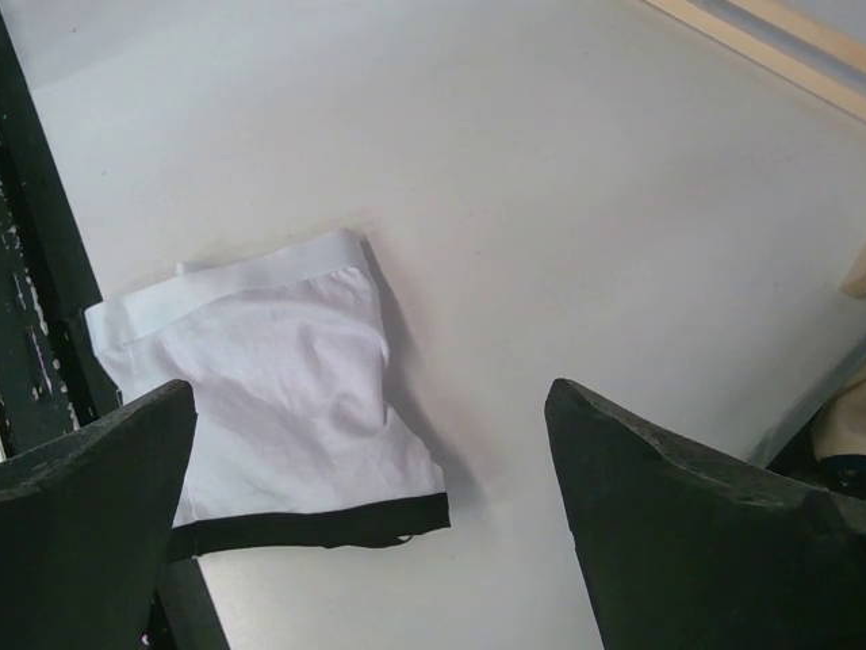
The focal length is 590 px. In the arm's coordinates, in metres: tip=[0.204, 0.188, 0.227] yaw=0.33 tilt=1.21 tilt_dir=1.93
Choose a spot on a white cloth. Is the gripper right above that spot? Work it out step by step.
White cloth: pixel (259, 328)
Spot straight below the gripper: (394, 457)
Offset right in the image ≈ -0.084 m
Offset up in the image ≈ 0.079 m
Image right, in the arm's axes = (cos(yaw), sin(yaw)) = (cos(0.33), sin(0.33)) = (0.946, 0.324)
Image up, in the arm's axes = (-sin(yaw), cos(yaw)) = (-0.324, 0.946)
Move = offset right × image right + offset up × image up = -0.084 × (0.946, 0.324) + 0.079 × (-0.324, 0.946) = (-0.105, 0.048) m
New position = tip + move = (0.204, 0.188) + (-0.105, 0.048) = (0.099, 0.236) m
Length of the move = √((-0.105)² + 0.048²) = 0.115 m
Lined up (within 0.02 m)? 0.115 ≥ 0.02, so no
